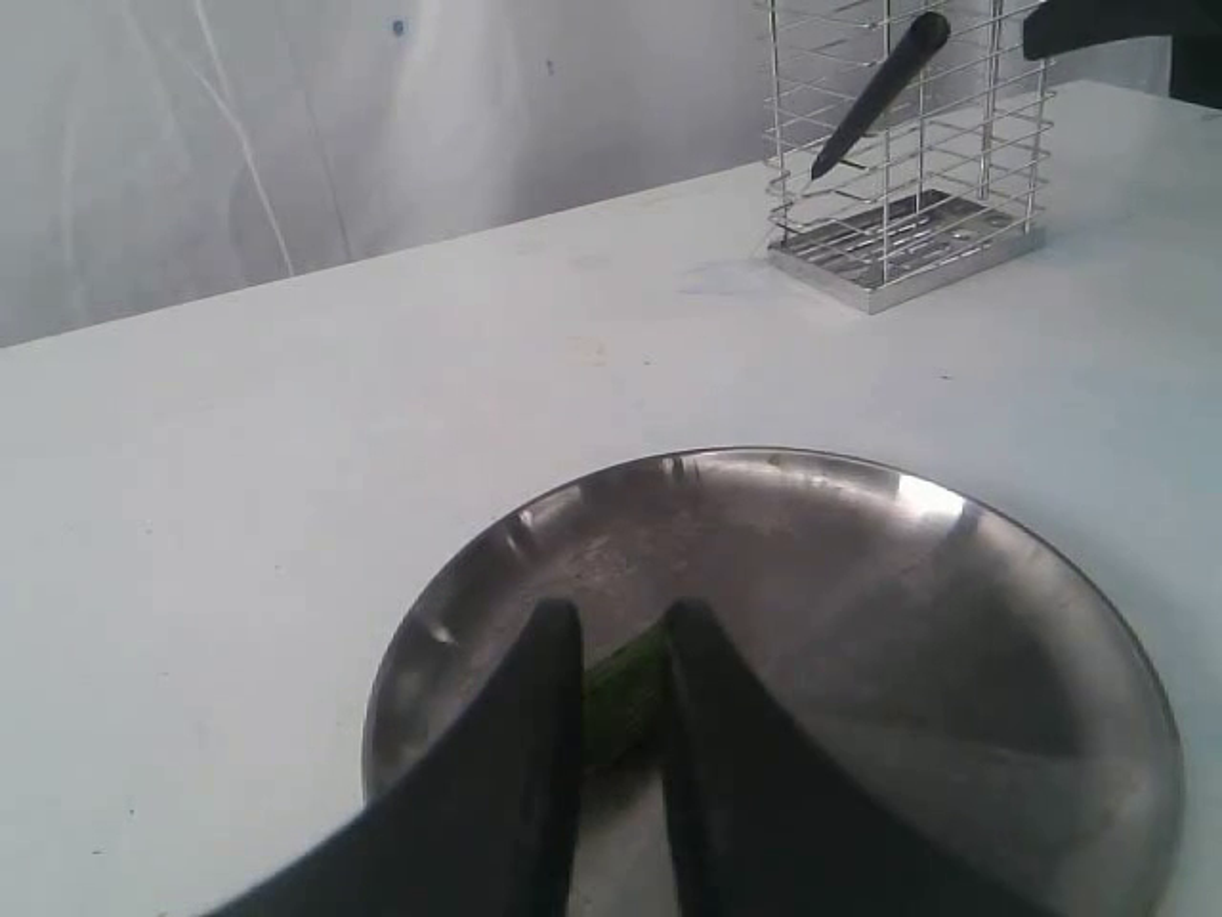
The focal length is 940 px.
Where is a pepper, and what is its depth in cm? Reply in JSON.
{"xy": [627, 694], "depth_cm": 30.9}
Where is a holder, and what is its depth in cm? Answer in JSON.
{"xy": [907, 211], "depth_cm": 67.3}
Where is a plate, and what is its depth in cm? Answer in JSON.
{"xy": [955, 631], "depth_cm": 33.3}
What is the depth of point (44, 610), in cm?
39.3
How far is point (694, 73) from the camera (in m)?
0.794
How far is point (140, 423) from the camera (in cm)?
53.0
